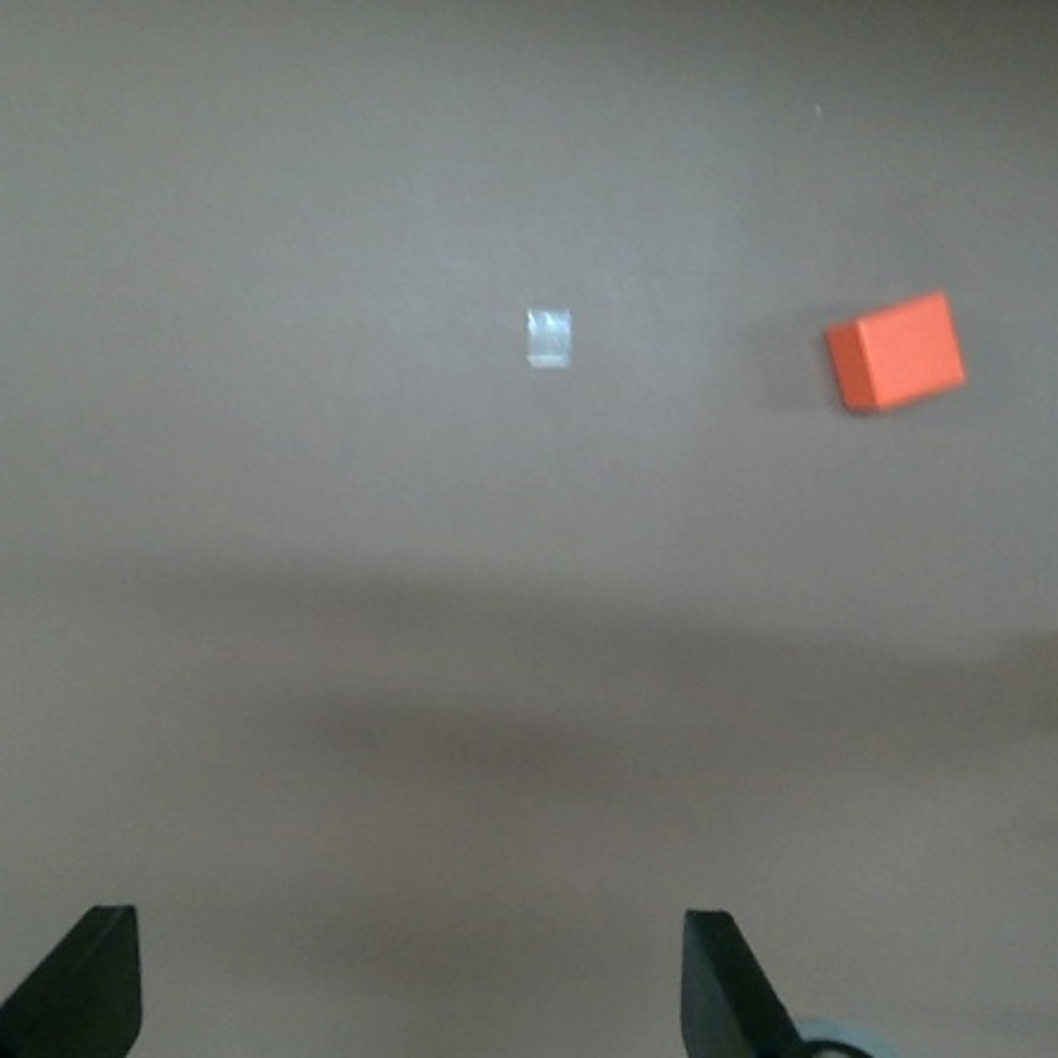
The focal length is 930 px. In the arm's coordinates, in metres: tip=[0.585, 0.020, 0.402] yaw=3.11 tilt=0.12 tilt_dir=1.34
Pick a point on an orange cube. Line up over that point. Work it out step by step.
Orange cube: pixel (897, 356)
Going straight down, the gripper lands at: (470, 548)
Offset right in the picture ≈ 0.234 m
Offset up in the picture ≈ 0.108 m
Picture right, in the arm's axes = (cos(yaw), sin(yaw)) = (cos(3.11), sin(3.11)) = (-1.000, 0.032)
Picture up, in the arm's axes = (-sin(yaw), cos(yaw)) = (-0.032, -1.000)
Move = offset right · picture right + offset up · picture up = 0.234 · (-1.000, 0.032) + 0.108 · (-0.032, -1.000) = (-0.237, -0.101) m
New position = tip + move = (0.585, 0.020) + (-0.237, -0.101) = (0.348, -0.081) m
Length of the move = √((-0.237)² + (-0.101)²) = 0.258 m
Lined up before the move (within 0.02 m)? 0.258 ≥ 0.02, so no
